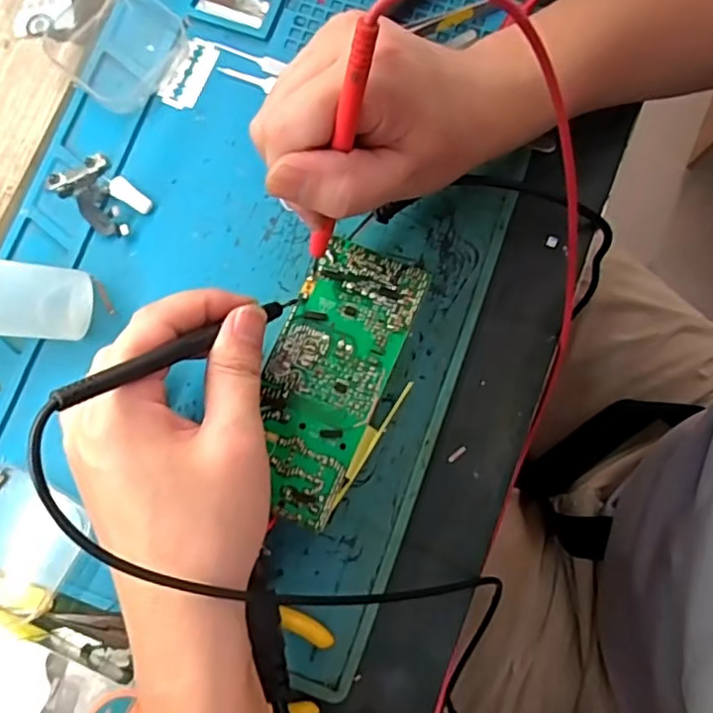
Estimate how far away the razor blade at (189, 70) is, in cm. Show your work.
Edge pixels: (206, 41), (171, 107)
Physical size ≈ 4.2 cm
Size in the image = √((206 - 171)² + (107 - 41)²) = 75 px
Focal length ≈ 630 px
Distance from the camera = focal length × physical size / size in the image = 630 × 4.2 / 75 = 35.3 cm
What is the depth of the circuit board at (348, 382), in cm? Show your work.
Edge pixels: (401, 259), (279, 517)
Physical size ≈ 14.0 cm
Size in the image = √((401 - 279)² + (517 - 259)²) = 285 px
Distance from the camera = focal length × physical size / size in the image = 630 × 14.0 / 285 = 30.9 cm
